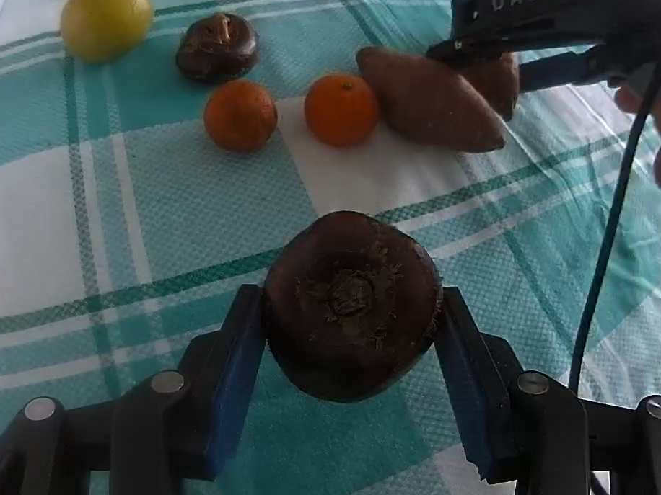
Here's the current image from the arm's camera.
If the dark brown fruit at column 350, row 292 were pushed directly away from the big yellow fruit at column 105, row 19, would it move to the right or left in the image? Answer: right
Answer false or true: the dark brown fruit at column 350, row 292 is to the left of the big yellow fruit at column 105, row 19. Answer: false
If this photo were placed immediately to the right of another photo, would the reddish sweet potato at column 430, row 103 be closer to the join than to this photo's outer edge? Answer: no
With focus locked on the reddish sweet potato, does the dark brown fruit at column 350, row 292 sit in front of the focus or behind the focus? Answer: in front of the focus
